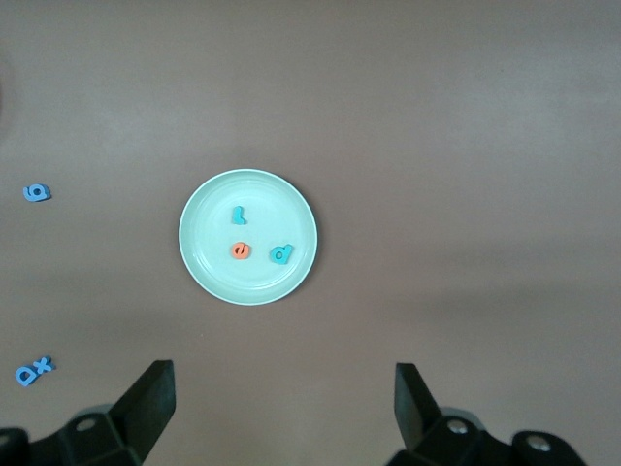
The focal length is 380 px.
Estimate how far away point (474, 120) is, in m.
0.53
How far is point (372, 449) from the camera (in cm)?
61.7
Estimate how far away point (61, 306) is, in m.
0.59
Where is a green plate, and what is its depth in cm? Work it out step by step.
Position in the image: (275, 214)
Edges: (179, 237), (316, 237)
Size in the image = 316 - 179 = 137 px
Physical size ≈ 19.9 cm
Distance = focal length · physical size / size in the image = 380 · 19.9 / 137 = 55.2 cm
